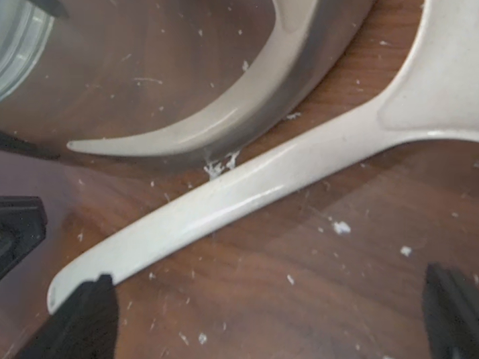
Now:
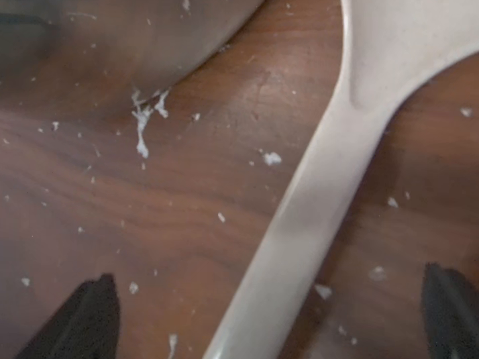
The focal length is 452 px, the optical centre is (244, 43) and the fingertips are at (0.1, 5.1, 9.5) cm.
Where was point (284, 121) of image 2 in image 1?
[353, 193]
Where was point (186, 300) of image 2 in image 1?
[253, 357]
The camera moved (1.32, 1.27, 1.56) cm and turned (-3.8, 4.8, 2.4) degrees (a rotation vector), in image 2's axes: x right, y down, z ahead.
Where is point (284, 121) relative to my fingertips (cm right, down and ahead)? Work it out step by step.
Same point in image 1: (353, 193)
Lens distortion: small
With the camera's turn undone = (353, 193) rotated by (3.8, -4.8, -2.4) degrees = (317, 154)
Parallax in x = 317 - 284 = 33 px
Pixels from centre = 317 - 244 = 73 px
Depth = (focal length · move right - pixels from centre · move ahead) / parallax = (452 · 1.32 - 73 · 1.56) / 33 = (596.64 - 113.88) / 33 = 482.76 / 33 = 14.6 cm
Right of the camera = (x - centre x) · depth / focal length = (284 - 244) · 14.6 / 452 = 1.3 cm
Down from the camera = (y - centre y) · depth / focal length = (121 - 43) · 14.6 / 452 = 2.5 cm
From the fingertips = (right, down, depth) - fingertips = (1.3, 2.5, 14.6) - (0.1, 5.1, 9.5) = (1.2, -2.6, 5.1) cm
Between the fingers? no
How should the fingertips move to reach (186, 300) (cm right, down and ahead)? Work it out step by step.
Same point in image 1: (253, 357)
Lens distortion: small
With the camera's turn undone = (253, 357) rotated by (3.8, -4.8, -2.4) degrees = (228, 315)
Parallax in x = 228 - 186 = 42 px
Pixels from centre = 228 - 244 = -16 px
Depth = (focal length · move right - pixels from centre · move ahead) / parallax = (452 · 1.32 - (-16) · 1.56) / 42 = (596.64 - (-24.96)) / 42 = 621.6 / 42 = 14.8 cm
Right of the camera ≈ -1.9 cm
Down from the camera ≈ 7.9 cm
From the fingertips = (right, down, depth) - fingertips = (-1.9, 7.9, 14.8) - (0.1, 5.1, 9.5) = (-2.0, 2.8, 5.3) cm
Between the fingers? no
